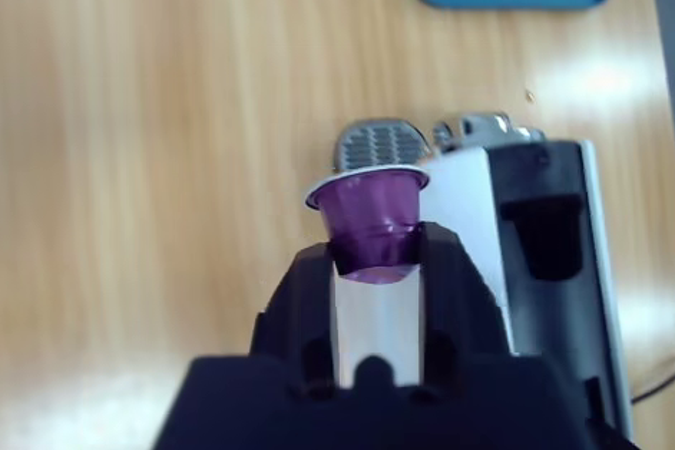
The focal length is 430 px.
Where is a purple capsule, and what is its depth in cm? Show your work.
Location: (373, 221)
Edge pixels: (367, 168), (367, 281)
Apparent size = 281 − 168 = 113 px
Physical size ≈ 3.1 cm
Distance = focal length × physical size / apparent size = 430 × 3.1 / 113 = 11.8 cm
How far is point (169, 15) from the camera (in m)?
0.339
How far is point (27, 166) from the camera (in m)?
0.308
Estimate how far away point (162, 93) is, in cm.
33.6
